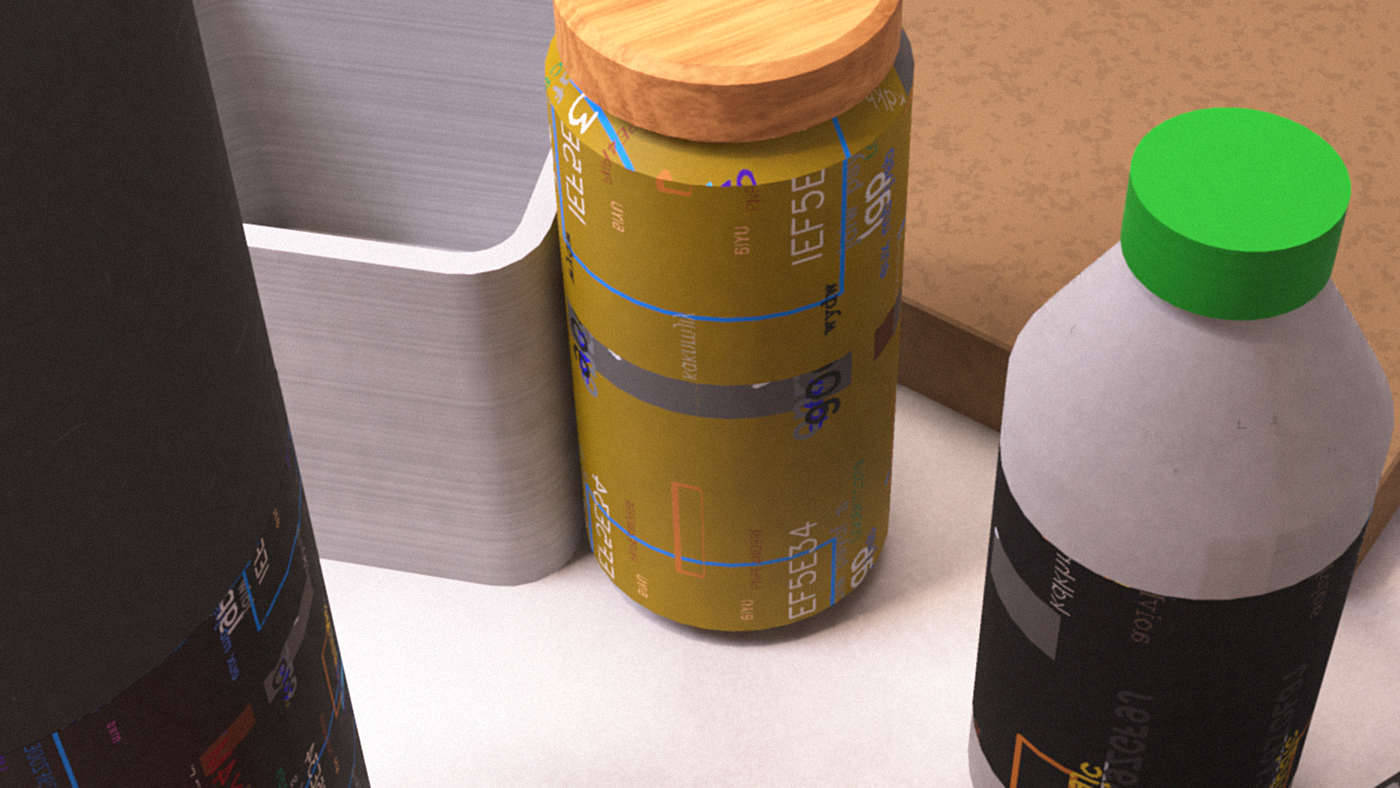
[request] Give the depth of the bottle at column 1182, row 478 relative to the camera.
Options: 69cm | 33cm | 16cm | 143cm
[reply] 33cm
[request] Please compare point column 400, row 35 and point column 1184, row 658 and say which is nearer to the camera.
Options: point column 1184, row 658 | point column 400, row 35
[reply] point column 1184, row 658
[request] What's the camera depth reading for point column 1327, row 376?
Options: 51cm | 33cm | 14cm | 22cm
[reply] 33cm
[request] Check whether point column 16, row 694 lies at a greater depth than point column 1032, row 722.
Options: No | Yes
[reply] No
[request] Work out how far point column 568, row 21 is from the camera's viewpoint.
Options: 36cm | 22cm
[reply] 36cm
